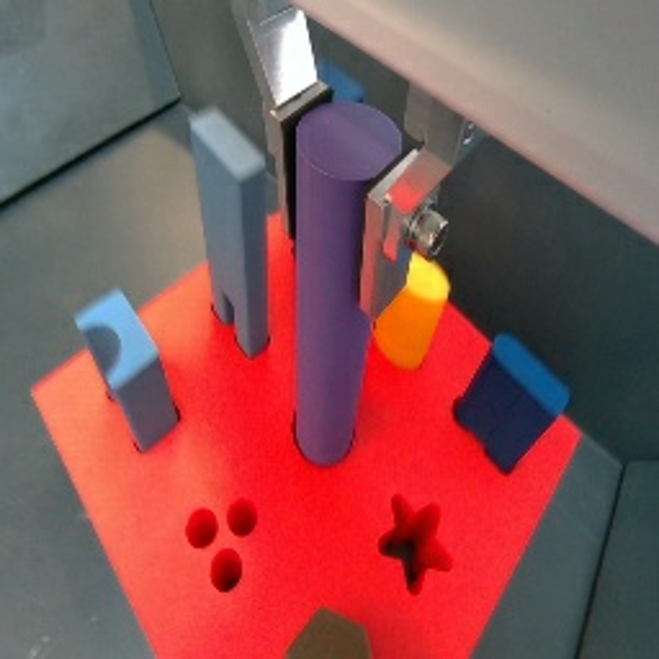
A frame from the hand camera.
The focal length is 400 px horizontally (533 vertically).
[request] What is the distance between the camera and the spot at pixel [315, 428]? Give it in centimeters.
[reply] 20.5
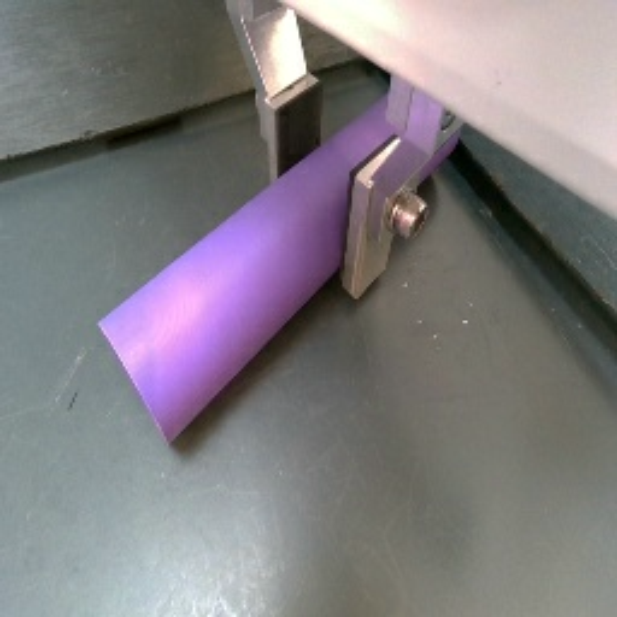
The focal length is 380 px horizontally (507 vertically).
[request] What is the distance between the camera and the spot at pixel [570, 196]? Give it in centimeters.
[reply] 14.3
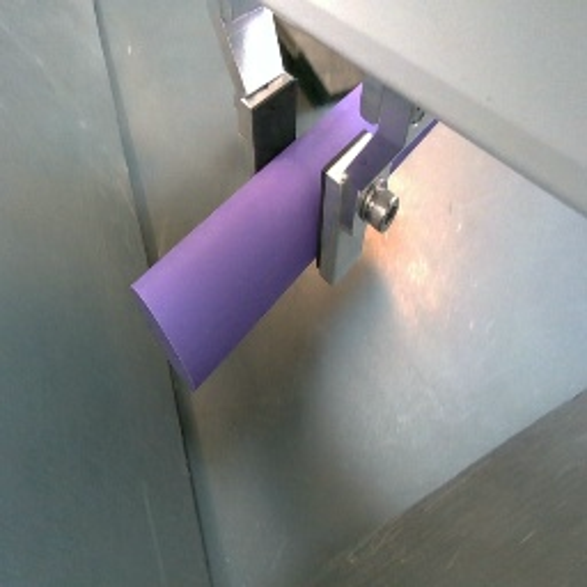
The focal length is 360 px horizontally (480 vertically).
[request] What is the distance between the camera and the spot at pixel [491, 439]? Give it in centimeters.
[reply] 15.3
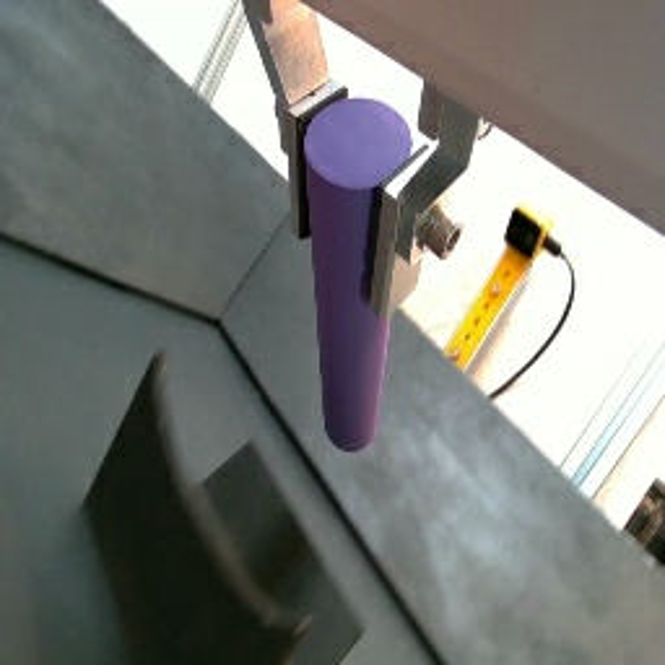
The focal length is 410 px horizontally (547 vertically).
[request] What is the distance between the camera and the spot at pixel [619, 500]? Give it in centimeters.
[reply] 44.8
